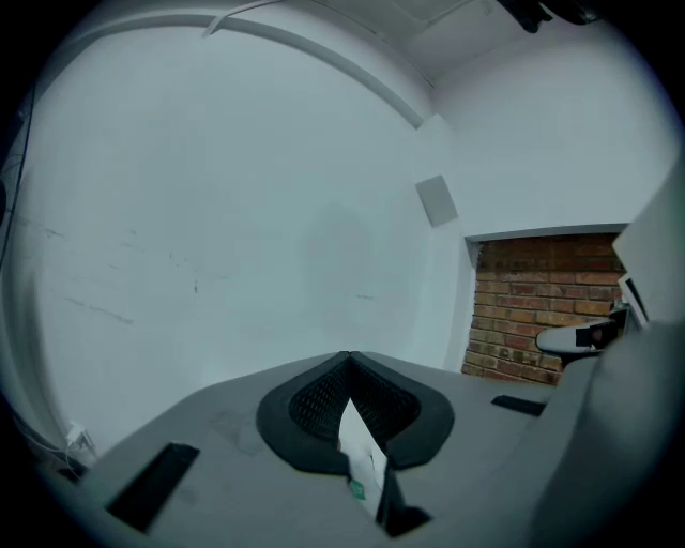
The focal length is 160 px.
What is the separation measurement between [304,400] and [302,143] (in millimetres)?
573

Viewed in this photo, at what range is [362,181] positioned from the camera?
520 millimetres

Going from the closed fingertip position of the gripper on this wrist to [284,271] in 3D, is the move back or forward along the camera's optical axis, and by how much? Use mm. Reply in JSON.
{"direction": "forward", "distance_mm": 276}

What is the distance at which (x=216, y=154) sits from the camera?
0.28 meters

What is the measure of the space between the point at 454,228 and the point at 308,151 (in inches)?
26.74

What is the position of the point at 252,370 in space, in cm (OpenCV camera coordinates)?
(-23.1, 24.1, 33.4)

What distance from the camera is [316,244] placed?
433 millimetres

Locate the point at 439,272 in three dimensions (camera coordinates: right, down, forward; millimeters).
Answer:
(427, -8, 674)

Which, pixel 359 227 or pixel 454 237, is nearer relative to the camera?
pixel 359 227

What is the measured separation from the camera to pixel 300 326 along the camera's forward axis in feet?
1.33

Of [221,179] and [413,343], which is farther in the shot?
[413,343]

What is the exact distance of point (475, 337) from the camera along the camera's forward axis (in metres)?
0.62

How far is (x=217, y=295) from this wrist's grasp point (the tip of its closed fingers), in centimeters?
35.0

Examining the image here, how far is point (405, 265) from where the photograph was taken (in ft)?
2.07

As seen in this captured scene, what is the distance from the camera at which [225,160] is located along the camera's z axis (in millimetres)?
295

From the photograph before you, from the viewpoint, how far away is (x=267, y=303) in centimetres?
36.3

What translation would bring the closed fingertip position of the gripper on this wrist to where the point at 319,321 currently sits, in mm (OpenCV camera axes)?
(-79, 79, 326)

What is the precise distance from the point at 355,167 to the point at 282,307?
51.2 centimetres

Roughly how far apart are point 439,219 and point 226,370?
3.205 ft

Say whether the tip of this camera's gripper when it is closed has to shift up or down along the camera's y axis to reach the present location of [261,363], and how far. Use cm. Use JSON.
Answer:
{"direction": "down", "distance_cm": 17.0}

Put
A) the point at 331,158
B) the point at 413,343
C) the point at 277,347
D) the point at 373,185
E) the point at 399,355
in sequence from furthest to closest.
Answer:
the point at 413,343
the point at 399,355
the point at 373,185
the point at 331,158
the point at 277,347

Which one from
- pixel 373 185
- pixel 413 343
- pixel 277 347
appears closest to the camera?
pixel 277 347

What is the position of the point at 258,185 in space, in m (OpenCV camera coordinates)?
(-0.217, -0.222, 0.346)

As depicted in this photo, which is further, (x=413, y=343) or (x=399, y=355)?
(x=413, y=343)

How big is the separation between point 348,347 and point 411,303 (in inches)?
13.28

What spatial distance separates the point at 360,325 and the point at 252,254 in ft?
1.24

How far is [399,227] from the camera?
61.8 cm
